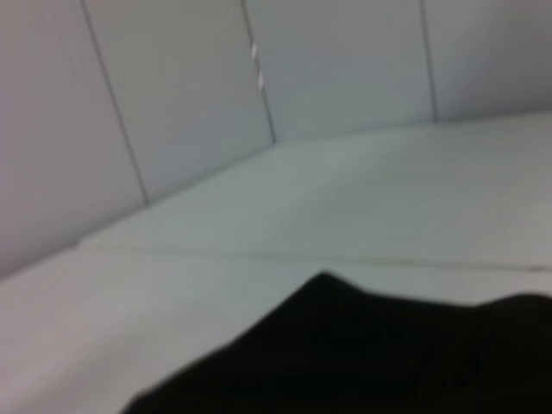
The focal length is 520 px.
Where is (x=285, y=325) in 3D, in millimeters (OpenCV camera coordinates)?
(4, 92, 412)

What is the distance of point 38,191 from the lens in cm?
84.5

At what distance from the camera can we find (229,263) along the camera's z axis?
58.8 cm

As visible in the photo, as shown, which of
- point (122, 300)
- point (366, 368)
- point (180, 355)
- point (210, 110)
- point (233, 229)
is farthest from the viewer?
point (210, 110)

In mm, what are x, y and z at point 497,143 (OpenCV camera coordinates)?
(324, -98, 789)

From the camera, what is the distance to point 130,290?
0.588 m

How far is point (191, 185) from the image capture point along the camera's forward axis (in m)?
1.063

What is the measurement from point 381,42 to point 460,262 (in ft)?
2.196

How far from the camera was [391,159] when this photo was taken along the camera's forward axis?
0.852 m

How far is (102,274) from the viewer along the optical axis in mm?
669

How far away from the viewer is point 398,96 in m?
1.036

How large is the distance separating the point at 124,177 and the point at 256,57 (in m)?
0.435

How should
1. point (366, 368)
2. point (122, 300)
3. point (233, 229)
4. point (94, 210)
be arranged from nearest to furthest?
point (366, 368), point (122, 300), point (233, 229), point (94, 210)

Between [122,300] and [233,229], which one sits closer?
[122,300]

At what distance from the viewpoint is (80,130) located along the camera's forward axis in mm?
894

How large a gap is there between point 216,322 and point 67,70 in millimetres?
608

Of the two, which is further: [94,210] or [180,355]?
[94,210]

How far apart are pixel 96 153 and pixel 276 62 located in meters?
0.461

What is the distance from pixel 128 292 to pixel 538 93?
2.421ft

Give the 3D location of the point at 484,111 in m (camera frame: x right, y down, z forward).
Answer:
(0.369, -0.176, 0.957)

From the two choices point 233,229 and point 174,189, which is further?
point 174,189

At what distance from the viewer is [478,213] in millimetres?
548

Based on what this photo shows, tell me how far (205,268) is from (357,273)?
19.1 cm
